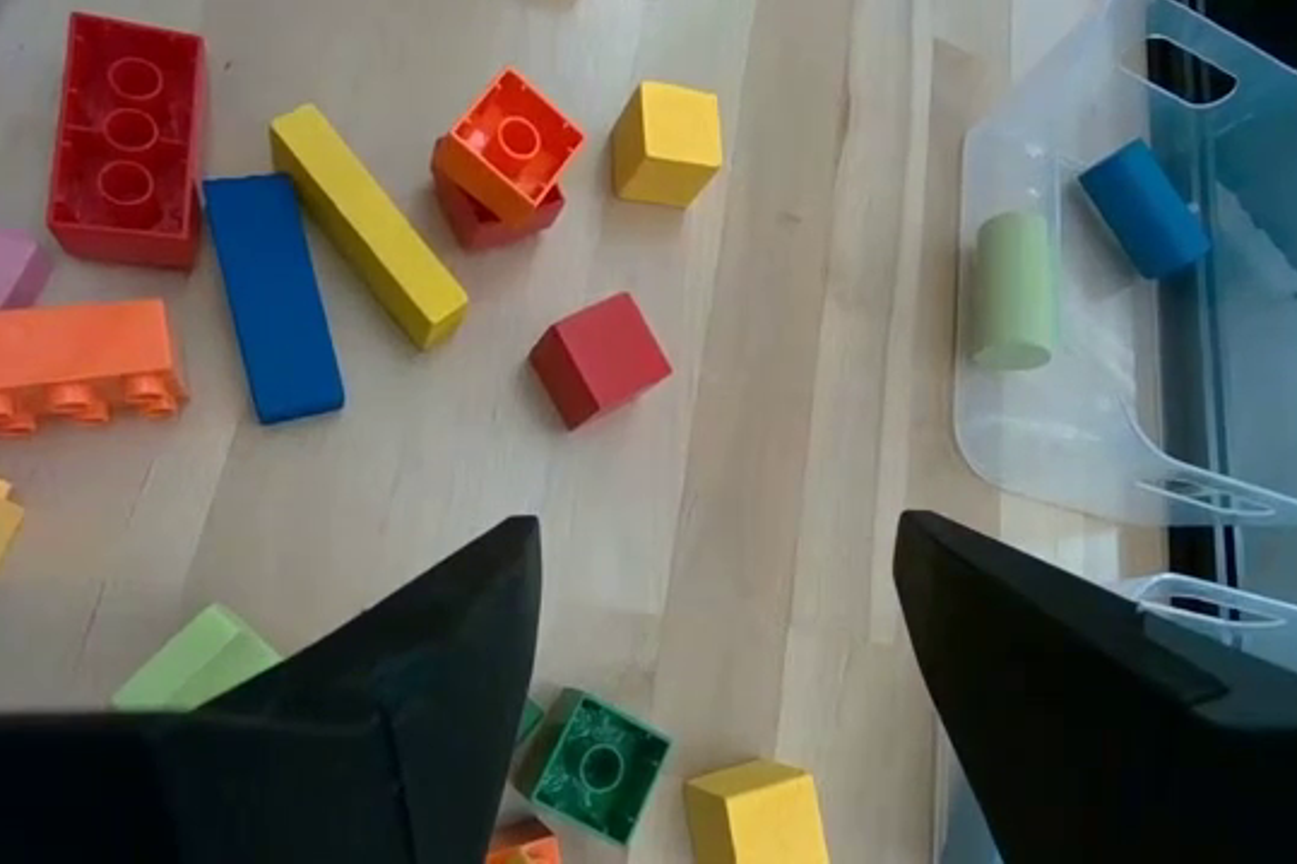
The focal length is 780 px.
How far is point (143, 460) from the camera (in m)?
0.21
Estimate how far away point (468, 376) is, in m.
0.26
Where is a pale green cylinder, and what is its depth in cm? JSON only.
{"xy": [1016, 290], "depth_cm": 31.3}
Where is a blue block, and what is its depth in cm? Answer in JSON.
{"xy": [1144, 208], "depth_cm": 36.3}
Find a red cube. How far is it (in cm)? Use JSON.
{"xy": [600, 359], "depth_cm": 24.1}
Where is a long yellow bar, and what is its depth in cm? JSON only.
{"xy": [366, 225], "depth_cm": 23.0}
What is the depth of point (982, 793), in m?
0.08
